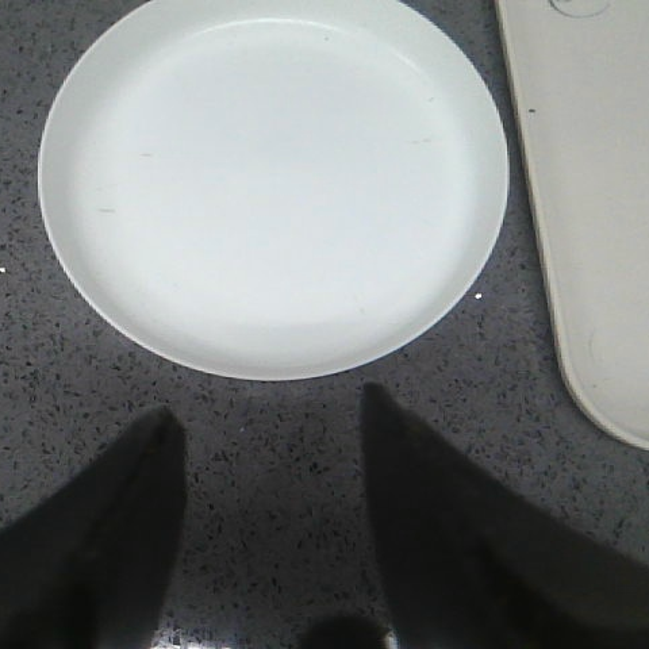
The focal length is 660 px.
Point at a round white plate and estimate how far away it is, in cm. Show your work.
Pixel: (273, 175)
Opposite edges: (39, 189), (506, 189)
Apparent span = 506 − 39 = 467 px
Real span ≈ 18.2 cm
Depth = focal length × real span / apparent span = 660 × 18.2 / 467 = 25.7 cm
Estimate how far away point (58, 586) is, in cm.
6.6
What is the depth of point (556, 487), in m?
0.236
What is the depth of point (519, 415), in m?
0.245
